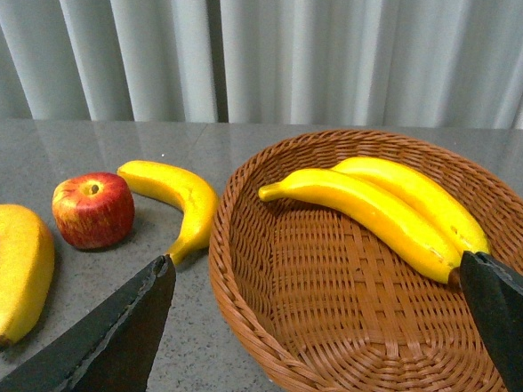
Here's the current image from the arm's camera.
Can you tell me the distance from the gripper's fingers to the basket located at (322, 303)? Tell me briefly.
The separation between the fingertips and the basket located at (322, 303) measures 190 millimetres.
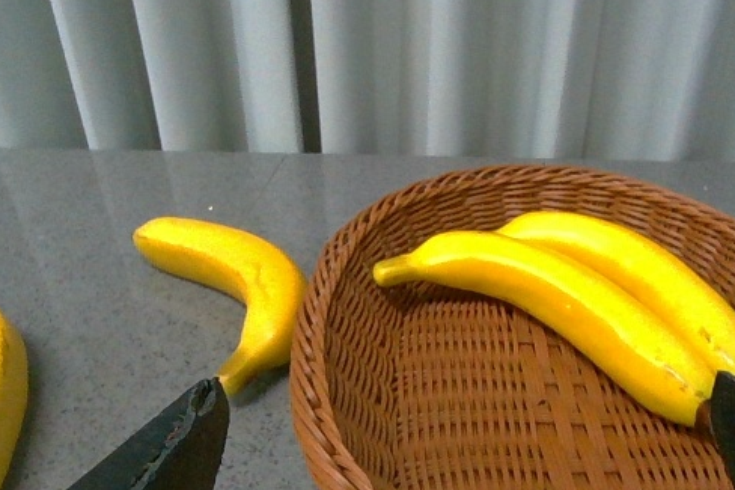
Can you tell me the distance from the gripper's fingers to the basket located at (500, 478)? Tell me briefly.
The separation between the fingertips and the basket located at (500, 478) measures 186 millimetres.
